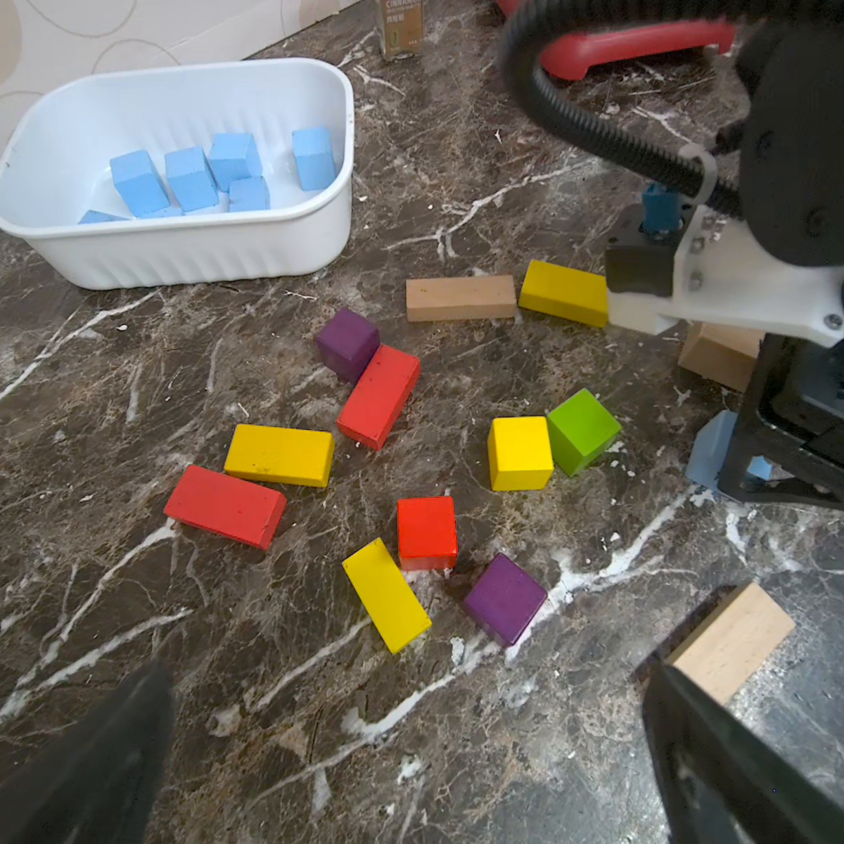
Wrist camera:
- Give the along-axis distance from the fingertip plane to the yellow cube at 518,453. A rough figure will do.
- 158 mm
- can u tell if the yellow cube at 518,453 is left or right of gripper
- Right
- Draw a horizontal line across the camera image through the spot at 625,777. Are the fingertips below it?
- No
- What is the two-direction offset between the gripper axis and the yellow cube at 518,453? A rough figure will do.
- 59 mm to the right, then 42 mm down
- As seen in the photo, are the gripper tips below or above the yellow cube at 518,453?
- Below
